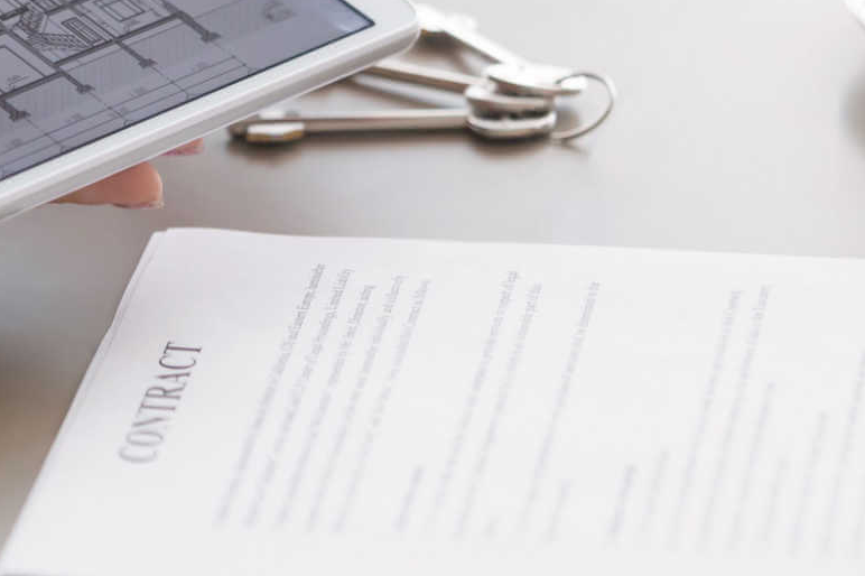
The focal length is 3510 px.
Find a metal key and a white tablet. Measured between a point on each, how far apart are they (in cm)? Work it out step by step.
Metal key: at (391, 123), depth ≈ 107.6 cm
White tablet: at (8, 25), depth ≈ 101.9 cm
Gap in the image plane ≈ 11.9 cm
Depth gap = 107.6 − 101.9 = 5.7 cm
Distance = √(gap in the image plane² + depth gap²) = √(11.9² + 5.7²) = 13.2 cm
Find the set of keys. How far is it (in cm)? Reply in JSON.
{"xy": [478, 108], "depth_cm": 107.6}
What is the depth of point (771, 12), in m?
1.139
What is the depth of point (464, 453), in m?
0.911
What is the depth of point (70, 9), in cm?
102.8
